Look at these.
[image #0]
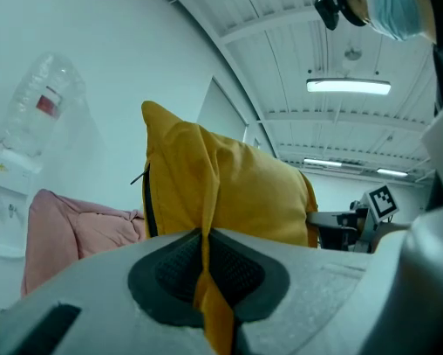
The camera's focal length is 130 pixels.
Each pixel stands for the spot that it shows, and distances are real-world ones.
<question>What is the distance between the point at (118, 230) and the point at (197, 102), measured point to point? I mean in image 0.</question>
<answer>1.40 m.</answer>
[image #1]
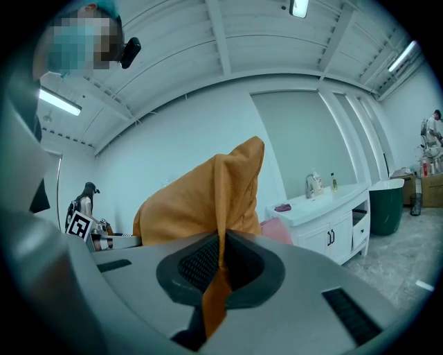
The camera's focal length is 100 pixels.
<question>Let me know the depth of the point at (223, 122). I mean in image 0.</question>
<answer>2.05 m.</answer>
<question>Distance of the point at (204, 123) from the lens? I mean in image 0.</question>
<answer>1.65 m.</answer>
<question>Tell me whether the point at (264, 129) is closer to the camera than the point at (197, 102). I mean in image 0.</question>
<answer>No.</answer>
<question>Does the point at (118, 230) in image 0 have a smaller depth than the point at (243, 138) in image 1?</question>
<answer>Yes.</answer>
